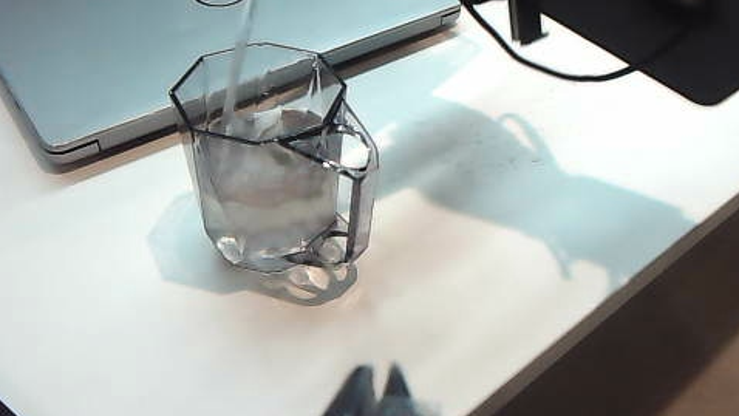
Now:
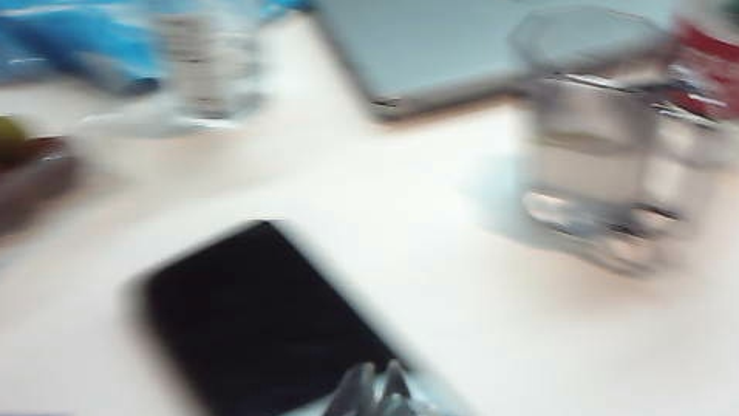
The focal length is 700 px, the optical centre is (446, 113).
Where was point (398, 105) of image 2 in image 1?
[74, 151]
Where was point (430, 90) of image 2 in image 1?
[113, 127]
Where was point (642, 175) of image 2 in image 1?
[318, 208]
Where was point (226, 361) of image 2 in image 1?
out of view
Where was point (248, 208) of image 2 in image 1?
out of view
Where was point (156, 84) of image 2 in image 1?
out of view
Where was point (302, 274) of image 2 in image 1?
out of view
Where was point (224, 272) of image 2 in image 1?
out of view
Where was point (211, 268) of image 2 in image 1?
out of view
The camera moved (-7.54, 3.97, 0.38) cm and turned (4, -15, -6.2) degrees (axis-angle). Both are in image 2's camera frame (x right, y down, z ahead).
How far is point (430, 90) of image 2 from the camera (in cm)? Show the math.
Match in image 1: (113, 127)
Lens distortion: small
With the camera's turn undone = (113, 127) rotated by (-4, 15, 6.2) degrees = (314, 149)
Shift in x = 314 - 430 = -116 px
Pixels from centre = 314 - 446 = -132 px
Depth = (focal length · move right - pixels from centre · move ahead) / shift = (700 · (-7.54) - (-132) · 0.38) / (-116) = (-5278 - (-50.16)) / (-116) = -5227.84 / (-116) = 45.1 cm
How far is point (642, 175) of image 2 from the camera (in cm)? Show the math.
Match in image 1: (318, 208)
Lens distortion: small
With the camera's turn undone = (318, 208) rotated by (-4, 15, 6.2) degrees = (490, 252)
Shift in x = 490 - 642 = -152 px
Pixels from centre = 490 - 446 = 44 px
Depth = (focal length · move right - pixels from centre · move ahead) / shift = (700 · (-7.54) - 44 · 0.38) / (-152) = (-5278 - 16.72) / (-152) = -5294.72 / (-152) = 34.8 cm
